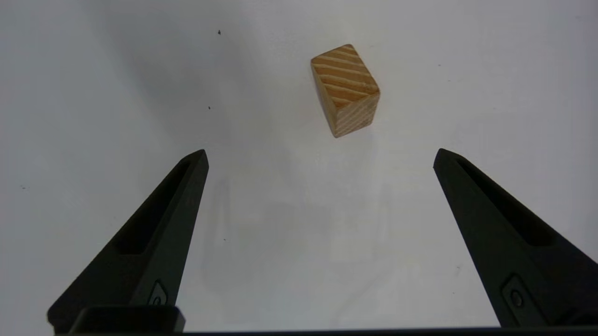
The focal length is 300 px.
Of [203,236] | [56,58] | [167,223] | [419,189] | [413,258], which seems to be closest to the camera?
[167,223]

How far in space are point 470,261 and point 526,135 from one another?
111 mm

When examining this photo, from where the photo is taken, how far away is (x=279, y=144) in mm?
176

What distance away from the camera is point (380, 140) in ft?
0.63

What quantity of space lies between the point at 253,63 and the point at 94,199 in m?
0.11

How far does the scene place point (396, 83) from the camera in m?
0.18

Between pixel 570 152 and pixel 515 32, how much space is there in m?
0.12

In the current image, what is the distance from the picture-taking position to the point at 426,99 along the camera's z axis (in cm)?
18.9

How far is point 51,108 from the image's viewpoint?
142 millimetres

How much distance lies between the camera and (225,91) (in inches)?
6.25

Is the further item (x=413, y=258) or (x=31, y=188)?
(x=413, y=258)

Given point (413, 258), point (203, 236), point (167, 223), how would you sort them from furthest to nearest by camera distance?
point (413, 258), point (203, 236), point (167, 223)

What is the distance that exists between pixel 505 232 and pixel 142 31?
165 millimetres

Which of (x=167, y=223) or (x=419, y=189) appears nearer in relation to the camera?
(x=167, y=223)

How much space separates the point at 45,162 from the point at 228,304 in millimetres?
137

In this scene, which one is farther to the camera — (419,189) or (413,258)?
(413,258)

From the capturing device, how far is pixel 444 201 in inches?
8.74

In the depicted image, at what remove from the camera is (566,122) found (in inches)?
8.84

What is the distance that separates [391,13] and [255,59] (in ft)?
0.26

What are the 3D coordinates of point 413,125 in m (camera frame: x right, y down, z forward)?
(0.071, -0.030, 0.193)

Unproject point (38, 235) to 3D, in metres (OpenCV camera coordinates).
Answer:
(-0.143, 0.034, 0.161)

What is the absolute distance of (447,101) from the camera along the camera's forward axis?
19.3 cm

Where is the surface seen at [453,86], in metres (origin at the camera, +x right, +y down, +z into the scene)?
(0.095, -0.055, 0.190)
